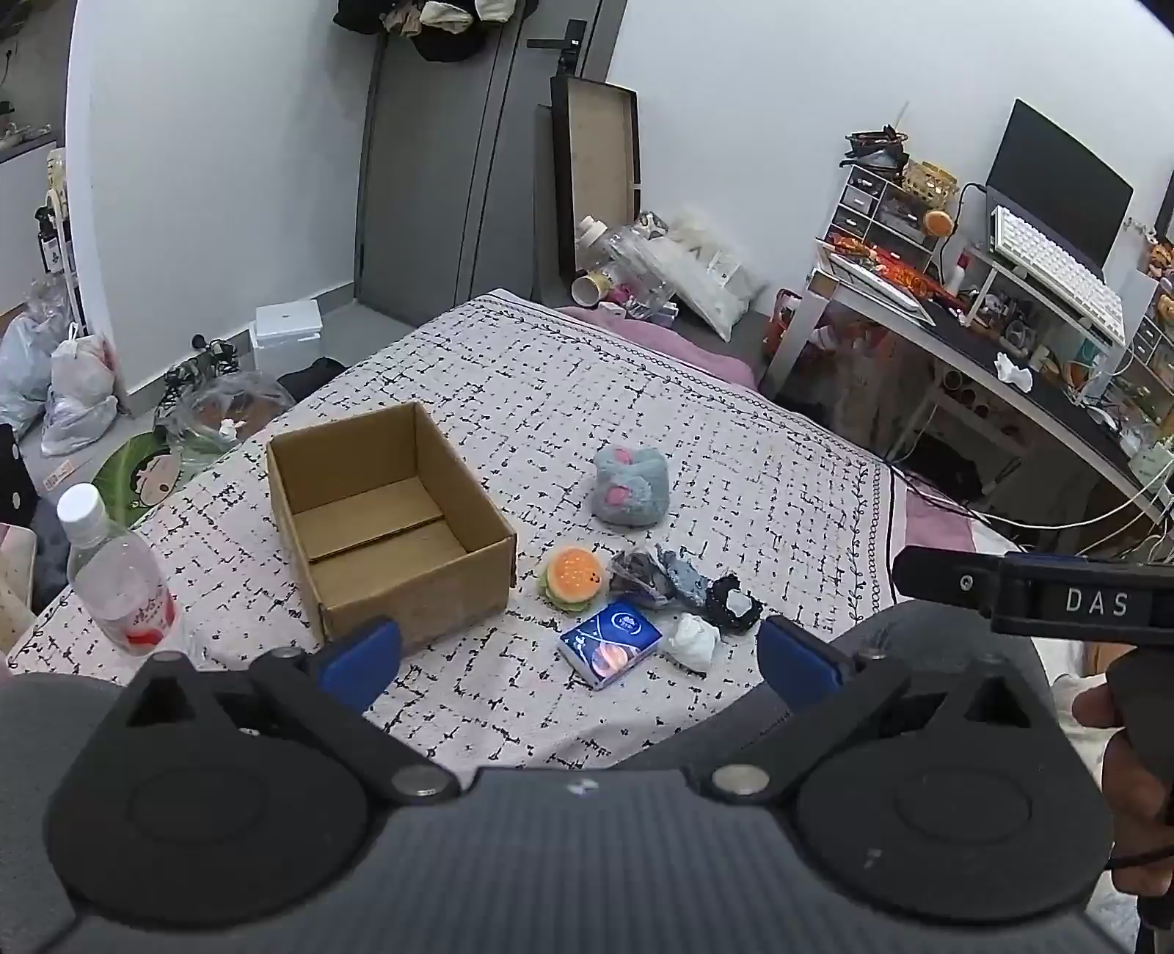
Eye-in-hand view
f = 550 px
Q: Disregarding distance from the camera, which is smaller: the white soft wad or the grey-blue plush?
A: the white soft wad
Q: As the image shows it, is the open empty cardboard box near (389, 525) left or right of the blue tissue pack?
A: left
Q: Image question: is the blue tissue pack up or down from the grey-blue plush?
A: down
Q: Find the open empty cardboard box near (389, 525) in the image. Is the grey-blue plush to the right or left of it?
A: right
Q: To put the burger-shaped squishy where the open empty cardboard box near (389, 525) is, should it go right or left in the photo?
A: left
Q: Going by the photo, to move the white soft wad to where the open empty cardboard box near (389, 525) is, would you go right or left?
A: left
